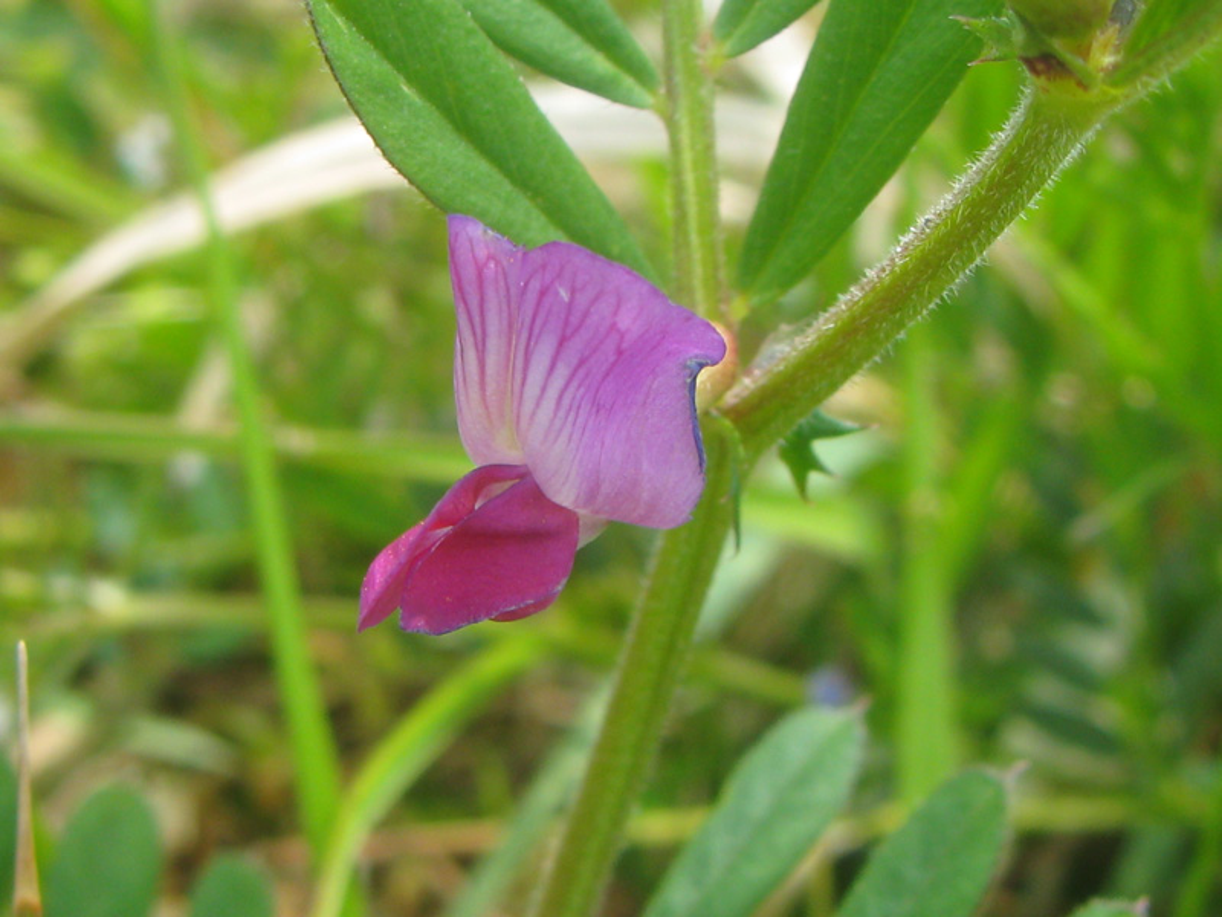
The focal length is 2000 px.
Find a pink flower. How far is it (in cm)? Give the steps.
Location: (549, 430)
Opposite edges: (454, 628), (625, 268)
Size in pixels = √((625 − 454)² + (628 − 268)²) = 399 px
True size ≈ 1.8 cm
Distance = focal length × true size ÷ size in pixels = 2000 × 1.8 ÷ 399 = 9.0 cm
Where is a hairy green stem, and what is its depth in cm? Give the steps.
Location: (917, 266)
Opposite edges: (743, 437), (1109, 92)
Size in pixels = √((1109 − 743)² + (437 − 92)²) = 503 px
True size ≈ 2.4 cm
Distance = focal length × true size ÷ size in pixels = 2000 × 2.4 ÷ 503 = 9.5 cm
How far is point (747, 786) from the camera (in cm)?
12.9
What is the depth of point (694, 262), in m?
0.103
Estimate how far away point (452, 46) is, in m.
0.099
